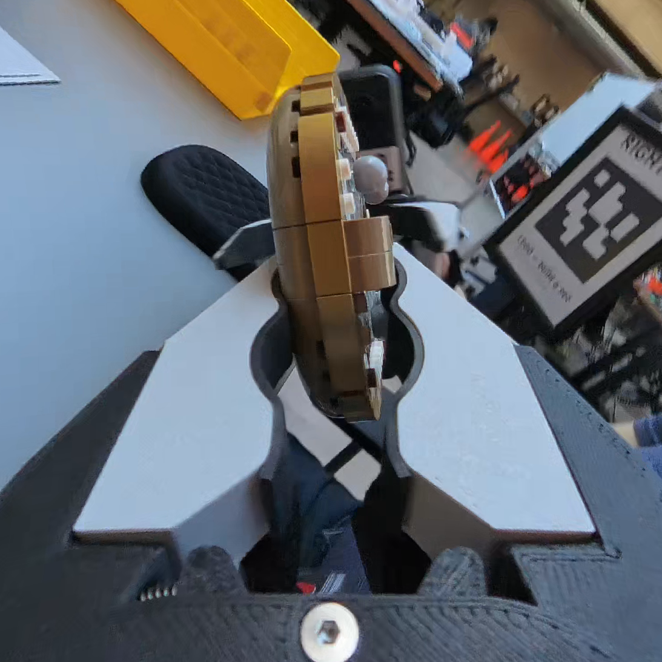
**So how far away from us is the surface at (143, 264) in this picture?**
about 313 millimetres

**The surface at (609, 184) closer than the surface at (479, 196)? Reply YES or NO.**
YES

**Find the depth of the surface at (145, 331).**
about 283 millimetres

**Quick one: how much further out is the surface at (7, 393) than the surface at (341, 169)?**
about 112 millimetres

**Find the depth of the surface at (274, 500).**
about 77 millimetres

